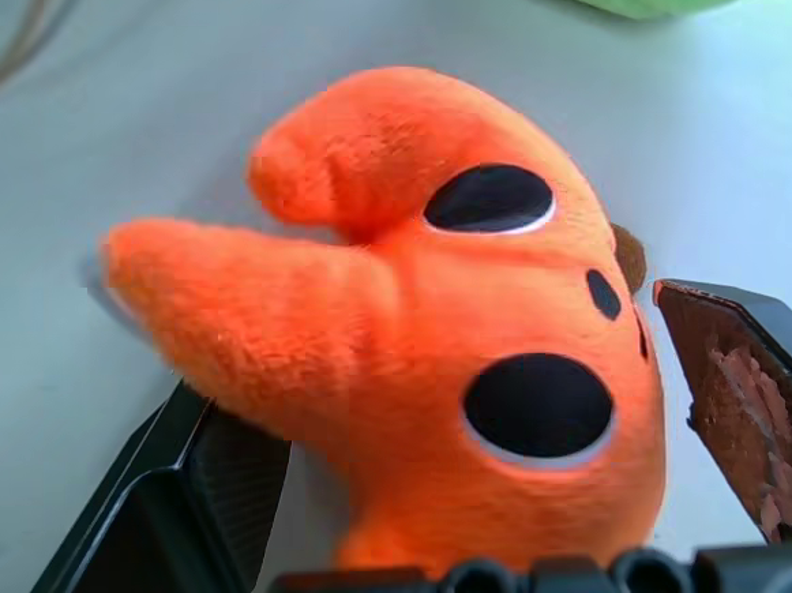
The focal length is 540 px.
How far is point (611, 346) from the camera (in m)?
0.069
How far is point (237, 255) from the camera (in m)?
0.068
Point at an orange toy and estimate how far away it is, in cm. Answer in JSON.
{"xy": [450, 334], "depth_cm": 6.5}
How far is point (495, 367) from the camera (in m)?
0.064
